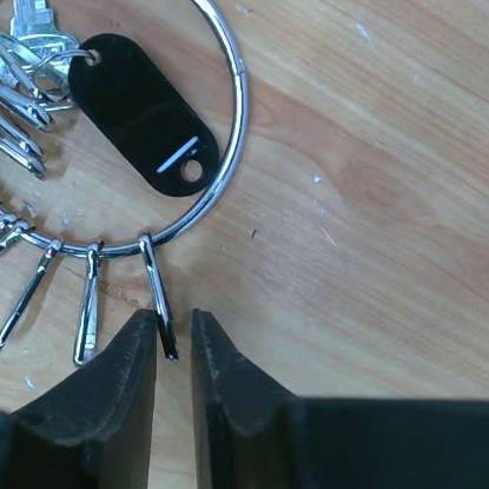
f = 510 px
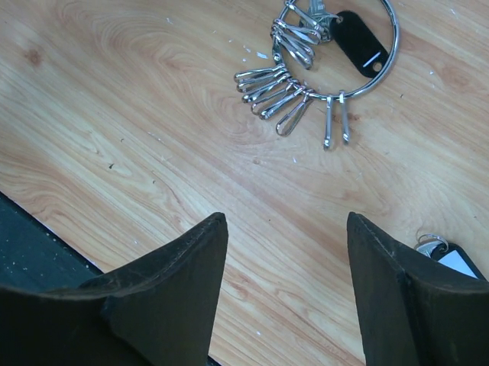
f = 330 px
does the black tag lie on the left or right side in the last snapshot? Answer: right
